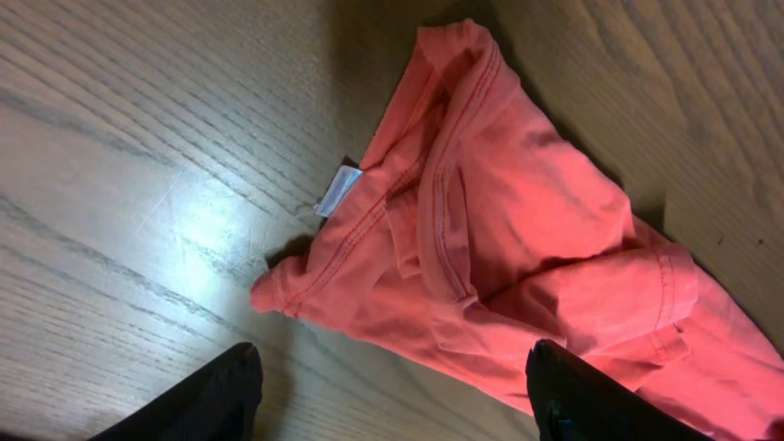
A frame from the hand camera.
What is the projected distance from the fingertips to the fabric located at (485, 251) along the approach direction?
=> About 140 mm, forward only.
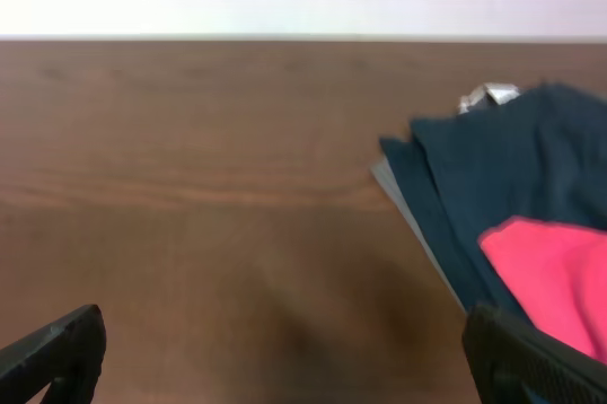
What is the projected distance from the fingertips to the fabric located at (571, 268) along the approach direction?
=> About 142 mm, forward only.
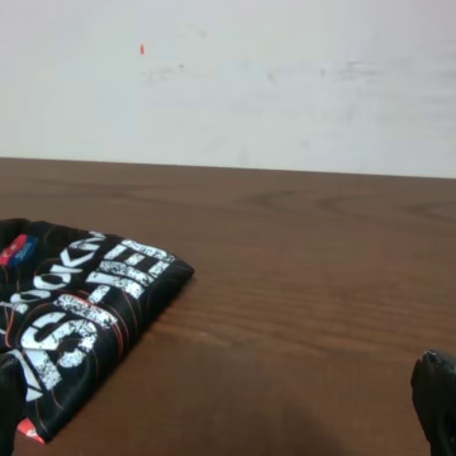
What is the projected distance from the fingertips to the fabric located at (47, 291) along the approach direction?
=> About 199 mm, forward only.
